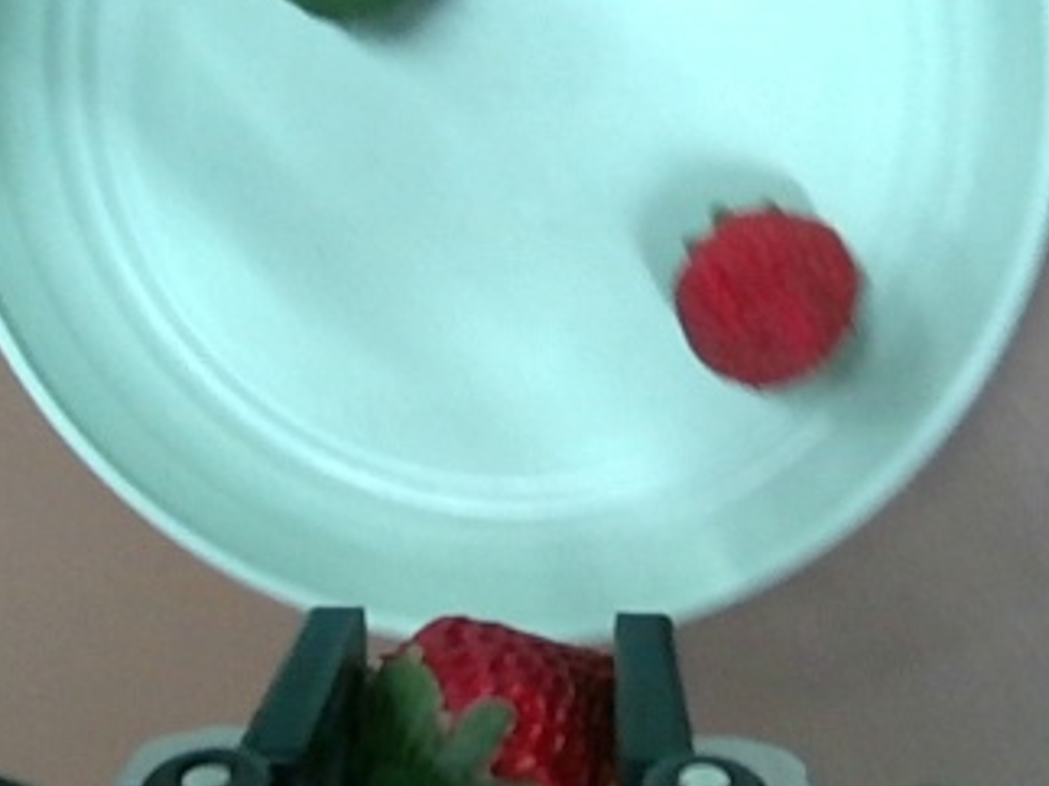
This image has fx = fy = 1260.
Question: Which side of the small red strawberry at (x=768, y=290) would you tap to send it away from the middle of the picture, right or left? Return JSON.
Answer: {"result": "left"}

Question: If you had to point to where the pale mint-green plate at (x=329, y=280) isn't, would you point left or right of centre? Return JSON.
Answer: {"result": "right"}

